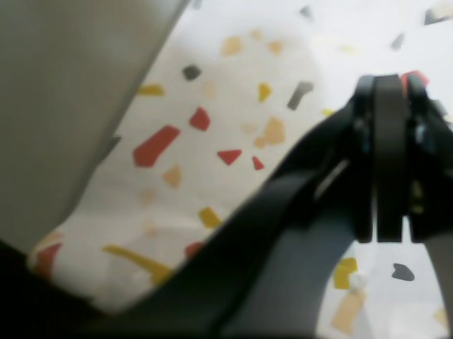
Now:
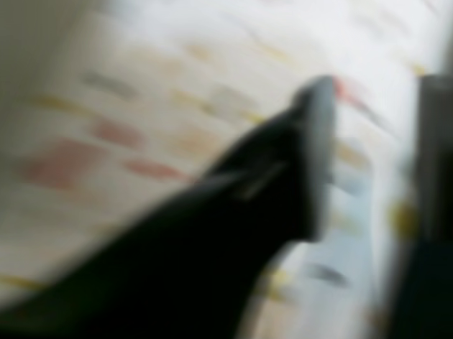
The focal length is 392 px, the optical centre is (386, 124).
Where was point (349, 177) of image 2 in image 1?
hidden
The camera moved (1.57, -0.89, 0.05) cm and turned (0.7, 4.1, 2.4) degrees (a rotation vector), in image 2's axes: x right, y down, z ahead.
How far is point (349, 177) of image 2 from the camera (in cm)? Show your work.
In image 1: hidden, so can't triangulate
Estimated depth ≈ 16.7 cm
